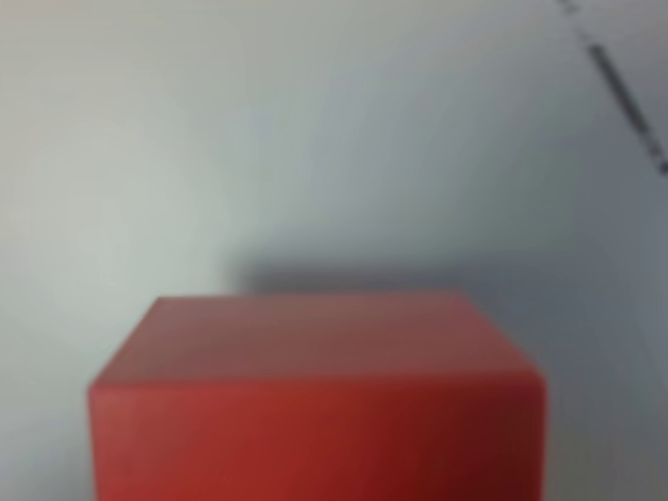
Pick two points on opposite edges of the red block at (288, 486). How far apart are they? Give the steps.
True span: about 4.3 cm
Edges: (97, 486), (541, 486)
Apparent span = 541 - 97 = 444 px
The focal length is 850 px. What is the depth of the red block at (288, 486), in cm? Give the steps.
Distance from the camera = focal length * true span / apparent span = 850 * 4.3 / 444 = 8.2 cm
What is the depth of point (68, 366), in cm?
14.7
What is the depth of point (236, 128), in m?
0.14
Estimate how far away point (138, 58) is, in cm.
13.7
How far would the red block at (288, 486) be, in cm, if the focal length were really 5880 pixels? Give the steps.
Distance from the camera = focal length * true span / apparent span = 5880 * 4.3 / 444 = 56.9 cm
